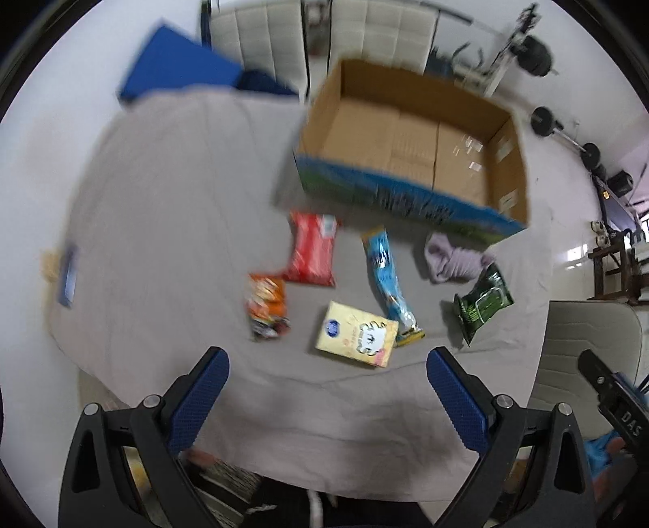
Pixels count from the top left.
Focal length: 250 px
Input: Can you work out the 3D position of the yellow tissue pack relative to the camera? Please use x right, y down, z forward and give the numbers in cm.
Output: 3.9, 6.9, 27.9
